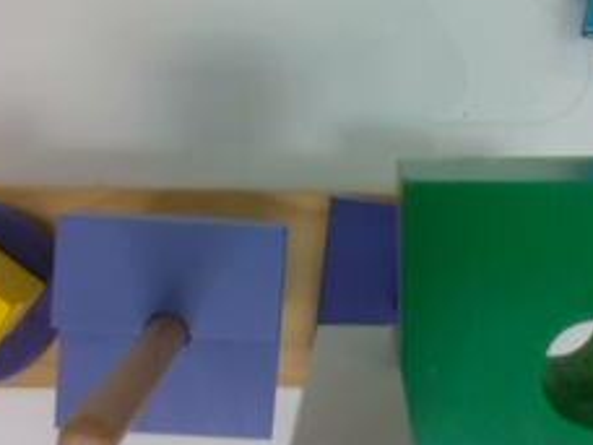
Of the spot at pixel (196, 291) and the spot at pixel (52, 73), the spot at pixel (196, 291) is higher.
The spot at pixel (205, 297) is 3.5 inches above the table.
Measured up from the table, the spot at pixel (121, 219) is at 3.5 inches.
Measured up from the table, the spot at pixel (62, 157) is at 0.0 inches.
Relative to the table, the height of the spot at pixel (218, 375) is 3.3 inches.
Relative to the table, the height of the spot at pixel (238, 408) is 3.2 inches.
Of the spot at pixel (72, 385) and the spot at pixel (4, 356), the spot at pixel (4, 356) is lower.
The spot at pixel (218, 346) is 3.3 inches above the table.
